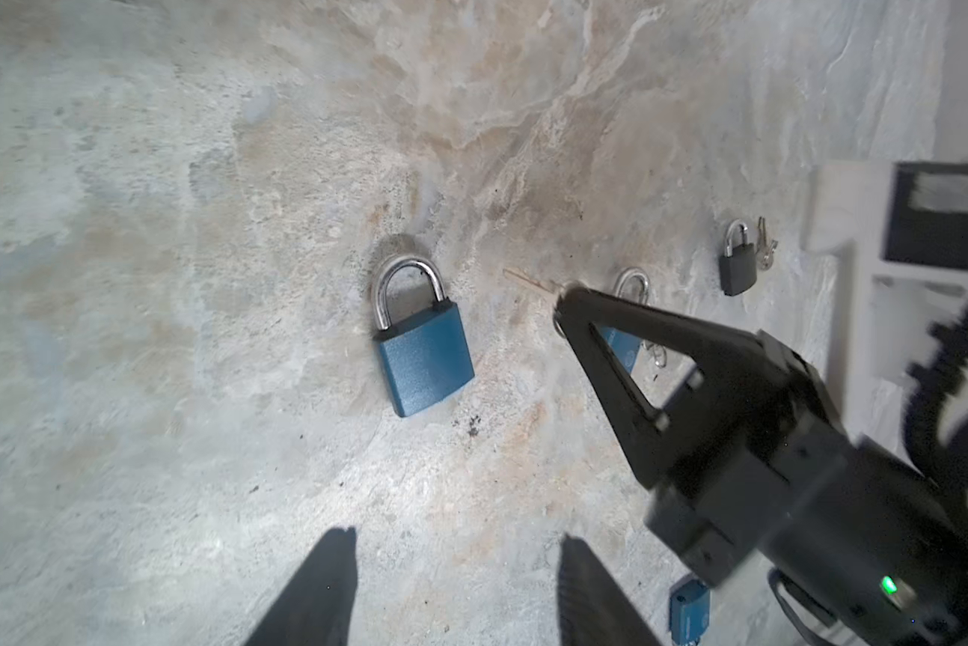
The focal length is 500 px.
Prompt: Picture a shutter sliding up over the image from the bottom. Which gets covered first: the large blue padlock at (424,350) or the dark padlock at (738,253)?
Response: the large blue padlock

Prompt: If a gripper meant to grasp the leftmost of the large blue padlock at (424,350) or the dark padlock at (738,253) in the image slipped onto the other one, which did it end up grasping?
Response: the dark padlock

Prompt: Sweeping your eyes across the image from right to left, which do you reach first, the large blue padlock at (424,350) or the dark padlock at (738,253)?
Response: the dark padlock

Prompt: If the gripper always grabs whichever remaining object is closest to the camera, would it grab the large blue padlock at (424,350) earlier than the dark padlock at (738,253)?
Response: yes

